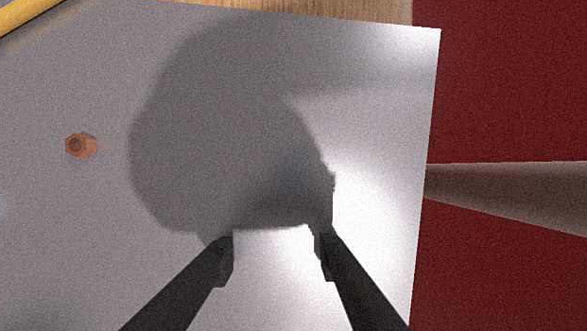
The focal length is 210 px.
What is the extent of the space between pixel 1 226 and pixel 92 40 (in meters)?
0.133

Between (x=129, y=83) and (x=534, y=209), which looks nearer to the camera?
(x=129, y=83)

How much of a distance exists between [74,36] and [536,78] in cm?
161.5

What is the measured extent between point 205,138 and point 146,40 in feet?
0.239

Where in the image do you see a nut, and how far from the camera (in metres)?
(76,145), 0.132 metres

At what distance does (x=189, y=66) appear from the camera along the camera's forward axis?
0.443 ft

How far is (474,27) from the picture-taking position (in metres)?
1.026

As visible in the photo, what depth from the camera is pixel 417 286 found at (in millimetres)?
1020

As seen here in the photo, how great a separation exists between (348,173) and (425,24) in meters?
1.275

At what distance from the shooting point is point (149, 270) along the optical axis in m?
0.134

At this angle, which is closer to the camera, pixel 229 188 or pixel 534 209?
pixel 229 188

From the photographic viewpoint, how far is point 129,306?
13.4 cm

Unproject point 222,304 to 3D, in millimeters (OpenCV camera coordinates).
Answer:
(-45, 89, 134)

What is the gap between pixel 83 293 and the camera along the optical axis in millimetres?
134

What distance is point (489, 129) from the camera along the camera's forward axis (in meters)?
1.024

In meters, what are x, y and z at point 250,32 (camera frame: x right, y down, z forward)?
(-0.028, -0.084, 0.135)

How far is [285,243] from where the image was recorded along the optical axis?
5.29 inches
